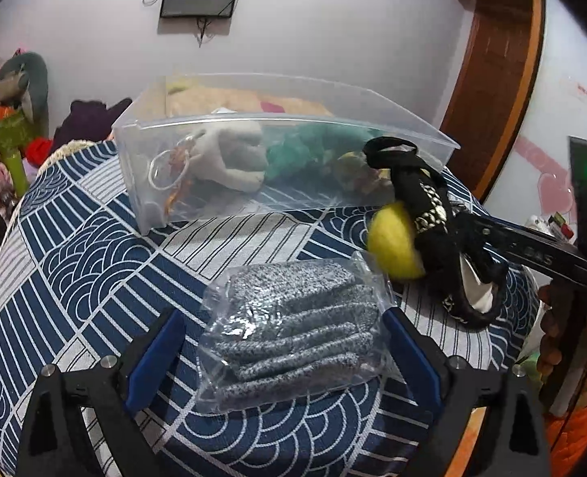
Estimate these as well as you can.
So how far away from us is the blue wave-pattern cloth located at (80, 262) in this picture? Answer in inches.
Around 4.6 inches

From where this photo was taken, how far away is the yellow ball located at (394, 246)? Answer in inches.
Around 5.0 inches

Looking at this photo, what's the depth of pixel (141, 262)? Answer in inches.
Around 5.1 inches

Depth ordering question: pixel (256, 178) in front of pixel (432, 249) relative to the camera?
No

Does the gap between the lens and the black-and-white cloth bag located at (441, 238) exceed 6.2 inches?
No

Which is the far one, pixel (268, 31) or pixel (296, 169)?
Pixel (268, 31)

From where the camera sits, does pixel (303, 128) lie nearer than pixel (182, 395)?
No

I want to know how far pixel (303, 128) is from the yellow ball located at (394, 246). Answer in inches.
Around 3.2 inches

